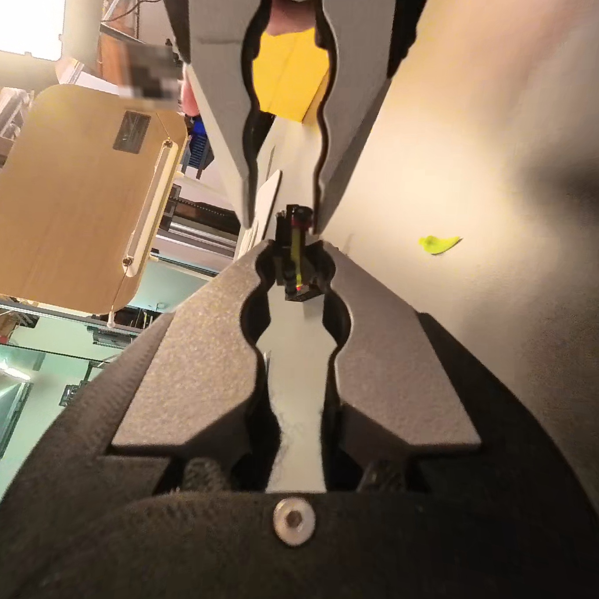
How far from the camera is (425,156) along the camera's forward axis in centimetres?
18.8

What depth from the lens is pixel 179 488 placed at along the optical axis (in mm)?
64

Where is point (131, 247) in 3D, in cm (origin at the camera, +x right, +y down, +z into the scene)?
(-23.1, -7.5, 47.9)

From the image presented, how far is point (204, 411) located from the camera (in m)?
0.071

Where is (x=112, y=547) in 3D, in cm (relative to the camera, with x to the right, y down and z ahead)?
(-2.5, 3.3, 4.9)

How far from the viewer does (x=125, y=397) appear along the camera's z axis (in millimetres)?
73

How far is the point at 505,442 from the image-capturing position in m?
0.067

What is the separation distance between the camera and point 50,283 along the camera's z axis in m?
0.481

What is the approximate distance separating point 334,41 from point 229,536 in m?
0.141

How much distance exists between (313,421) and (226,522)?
0.598 ft

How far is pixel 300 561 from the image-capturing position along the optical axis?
48 millimetres

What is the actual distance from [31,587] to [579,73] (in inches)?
7.37

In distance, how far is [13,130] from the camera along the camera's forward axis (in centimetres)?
313.1

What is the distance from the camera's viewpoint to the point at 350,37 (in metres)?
0.116

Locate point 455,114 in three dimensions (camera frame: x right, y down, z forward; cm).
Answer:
(7.8, -9.5, 17.3)

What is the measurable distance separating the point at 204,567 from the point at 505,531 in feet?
0.140
